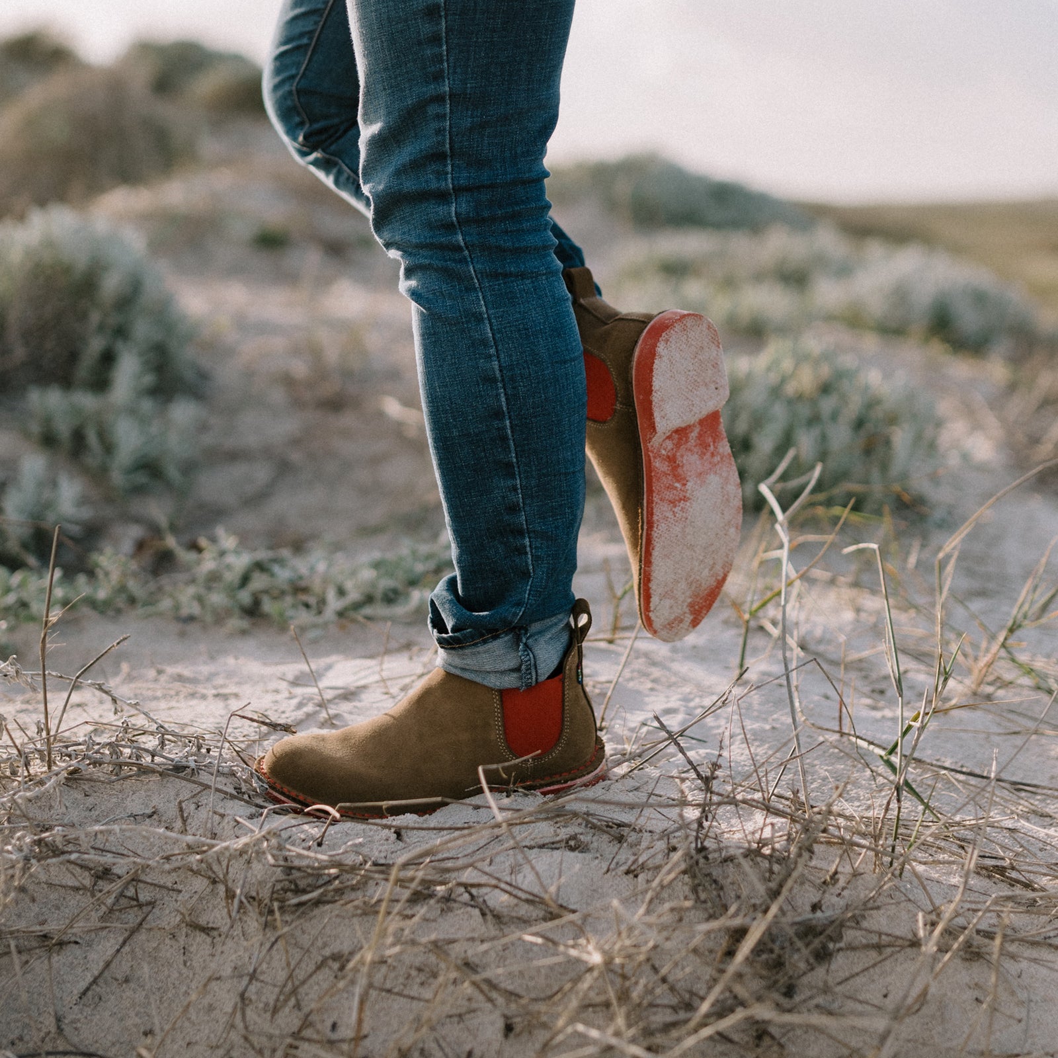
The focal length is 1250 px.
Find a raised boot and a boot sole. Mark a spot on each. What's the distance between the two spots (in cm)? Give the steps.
Raised boot: at (661, 452), depth ~ 100.7 cm
Boot sole: at (434, 804), depth ~ 102.2 cm
Offset in the image plane ~ 34.0 cm
Depth offset = 102.2 - 100.7 = 1.5 cm
Straight-line distance = sqrt(offset in the image plane**2 + depth offset**2) = sqrt(34.0**2 + 1.5**2) = 34.0 cm
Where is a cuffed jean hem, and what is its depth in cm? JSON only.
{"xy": [511, 655], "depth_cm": 98.6}
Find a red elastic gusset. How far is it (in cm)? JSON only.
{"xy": [533, 717], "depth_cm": 101.5}
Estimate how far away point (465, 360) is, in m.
0.909
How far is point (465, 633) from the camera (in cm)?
97.8
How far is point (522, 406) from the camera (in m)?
0.914
